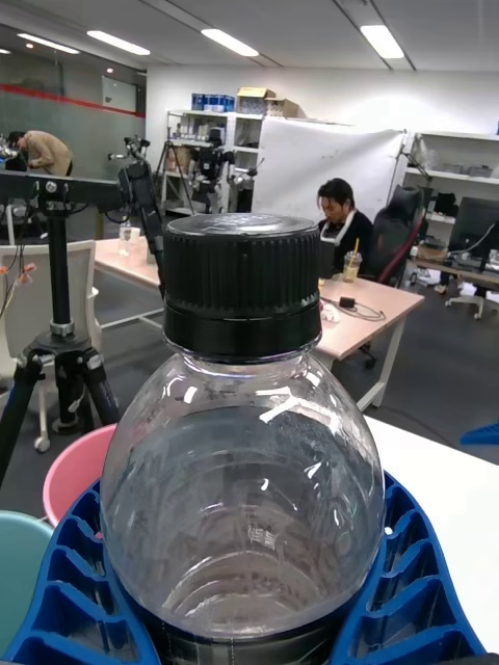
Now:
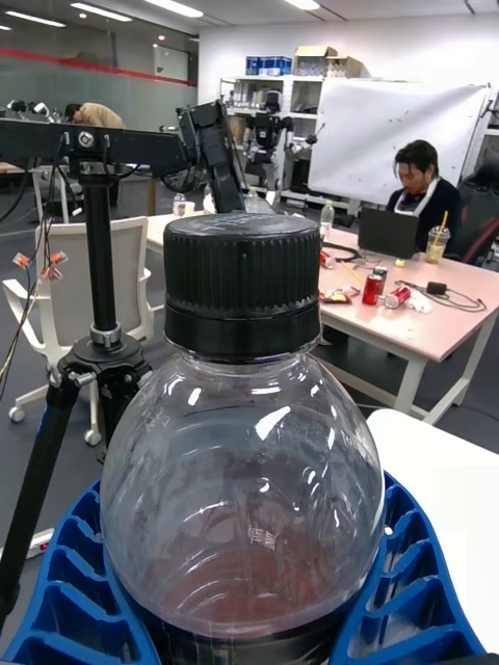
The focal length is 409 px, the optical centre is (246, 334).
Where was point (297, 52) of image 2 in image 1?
[239, 92]
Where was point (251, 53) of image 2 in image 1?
[196, 90]
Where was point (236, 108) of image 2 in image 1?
[183, 140]
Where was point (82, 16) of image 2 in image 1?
[29, 45]
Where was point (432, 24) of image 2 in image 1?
[357, 76]
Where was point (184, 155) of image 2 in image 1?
[121, 197]
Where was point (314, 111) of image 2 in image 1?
[256, 146]
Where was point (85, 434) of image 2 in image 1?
[35, 442]
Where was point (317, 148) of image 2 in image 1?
[258, 179]
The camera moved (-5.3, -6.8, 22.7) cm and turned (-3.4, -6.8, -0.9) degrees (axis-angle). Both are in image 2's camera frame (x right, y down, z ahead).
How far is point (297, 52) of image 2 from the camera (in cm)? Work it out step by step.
In image 1: (239, 92)
Lens distortion: small
Without the rotation = (239, 92) rotated by (3.4, 6.8, 0.9) degrees = (293, 57)
Parallax in y = 57 - 52 = 5 px, too small to triangulate
Depth ≈ 622.9 cm
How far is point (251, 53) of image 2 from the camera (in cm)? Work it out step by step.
In image 1: (196, 90)
Lens distortion: small
Without the rotation = (196, 90) rotated by (3.4, 6.8, 0.9) degrees = (248, 57)
Parallax in y = 57 - 53 = 4 px, too small to triangulate
Depth ≈ 692.9 cm
